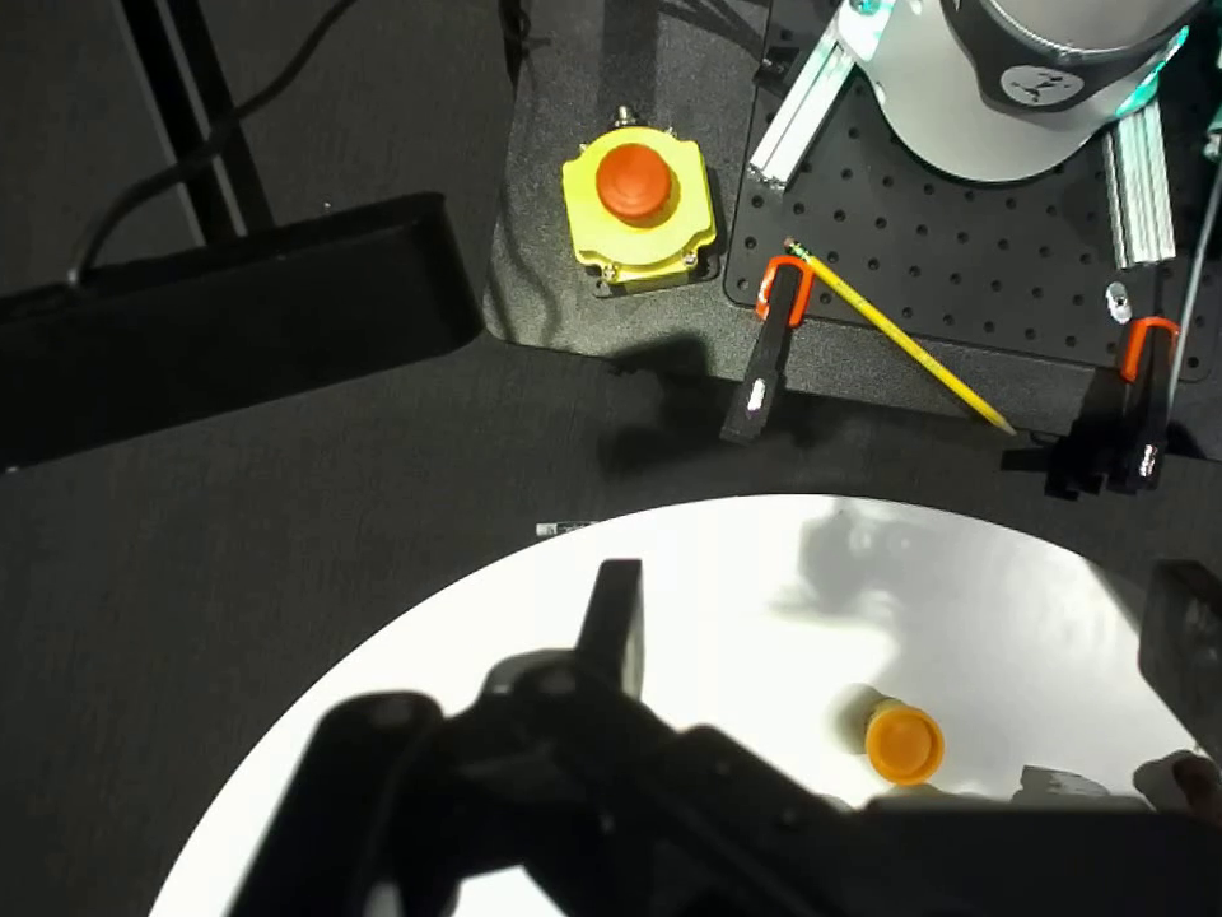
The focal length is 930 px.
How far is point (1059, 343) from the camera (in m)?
0.595
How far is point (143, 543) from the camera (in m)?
1.508
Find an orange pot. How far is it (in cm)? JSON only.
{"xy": [905, 743], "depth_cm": 61.3}
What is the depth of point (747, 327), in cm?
60.9
